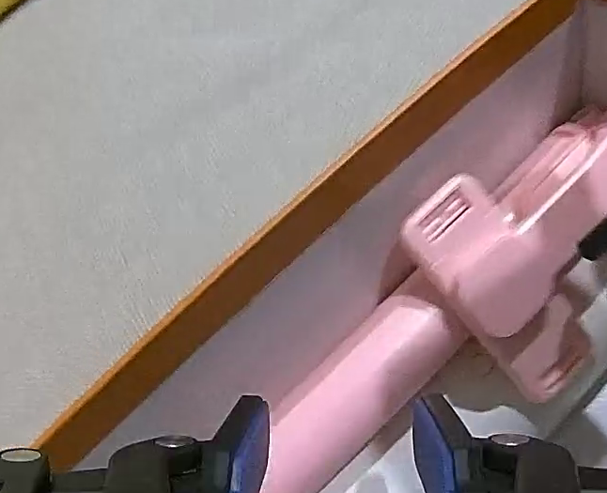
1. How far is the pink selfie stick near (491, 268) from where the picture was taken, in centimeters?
18 centimeters
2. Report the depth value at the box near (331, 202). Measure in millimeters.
170 millimeters
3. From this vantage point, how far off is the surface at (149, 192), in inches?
14 inches
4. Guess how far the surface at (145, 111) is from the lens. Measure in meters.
0.39 meters
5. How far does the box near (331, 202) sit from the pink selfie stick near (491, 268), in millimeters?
49 millimeters
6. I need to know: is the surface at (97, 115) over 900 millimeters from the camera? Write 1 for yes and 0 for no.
0
